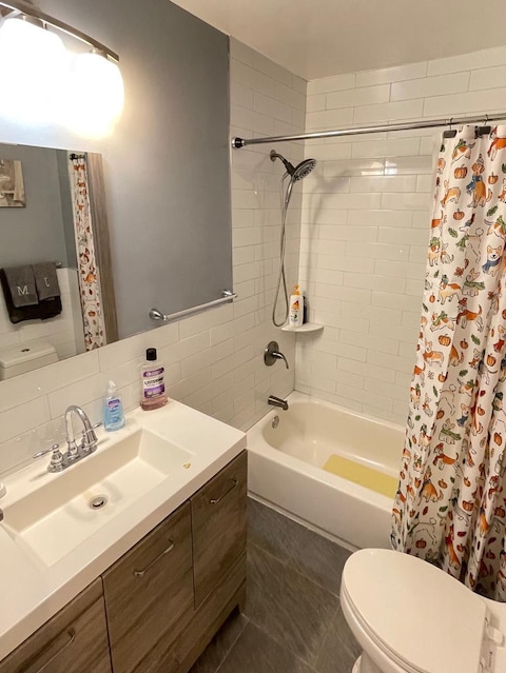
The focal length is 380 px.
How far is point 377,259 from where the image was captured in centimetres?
214

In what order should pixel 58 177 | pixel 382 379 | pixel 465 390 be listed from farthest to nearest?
pixel 382 379 > pixel 465 390 > pixel 58 177

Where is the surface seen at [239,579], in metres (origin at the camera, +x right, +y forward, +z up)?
(-0.05, 1.58, -0.94)

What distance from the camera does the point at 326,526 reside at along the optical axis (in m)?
2.00

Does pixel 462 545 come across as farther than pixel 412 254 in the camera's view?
No

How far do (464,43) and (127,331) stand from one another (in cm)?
193

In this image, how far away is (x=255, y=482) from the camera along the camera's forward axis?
7.19 ft

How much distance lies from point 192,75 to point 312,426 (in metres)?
2.15

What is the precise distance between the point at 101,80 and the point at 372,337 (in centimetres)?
186

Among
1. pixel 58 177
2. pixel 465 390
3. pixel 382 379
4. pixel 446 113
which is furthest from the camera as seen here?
pixel 382 379

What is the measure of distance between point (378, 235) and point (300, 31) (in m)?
1.09

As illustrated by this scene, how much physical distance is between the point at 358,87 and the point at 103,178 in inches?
61.1

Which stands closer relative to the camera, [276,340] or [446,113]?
[446,113]

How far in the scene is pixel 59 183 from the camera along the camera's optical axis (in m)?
1.12

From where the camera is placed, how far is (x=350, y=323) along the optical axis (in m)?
2.35

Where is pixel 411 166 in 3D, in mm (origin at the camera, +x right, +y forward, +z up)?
(852, 1897, 917)

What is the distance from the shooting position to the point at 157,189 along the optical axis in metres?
1.40

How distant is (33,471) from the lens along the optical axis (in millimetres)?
1214

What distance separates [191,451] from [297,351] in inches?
57.9

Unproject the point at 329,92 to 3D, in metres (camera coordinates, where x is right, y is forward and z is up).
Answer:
(0.44, 2.03, 1.43)

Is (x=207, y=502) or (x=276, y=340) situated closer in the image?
(x=207, y=502)

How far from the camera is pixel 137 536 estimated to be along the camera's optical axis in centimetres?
105

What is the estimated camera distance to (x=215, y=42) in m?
1.47
